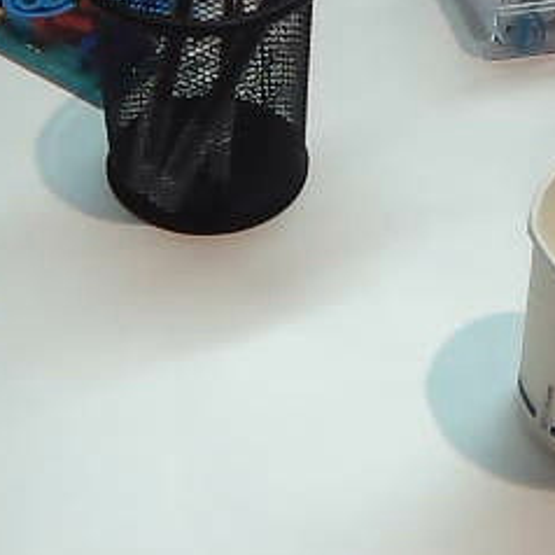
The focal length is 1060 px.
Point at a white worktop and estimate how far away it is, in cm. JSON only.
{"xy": [185, 537], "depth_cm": 33.0}
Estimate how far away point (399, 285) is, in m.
0.397
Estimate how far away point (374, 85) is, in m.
0.474
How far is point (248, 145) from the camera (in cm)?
38.9
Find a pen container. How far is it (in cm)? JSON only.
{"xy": [211, 61], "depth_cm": 35.0}
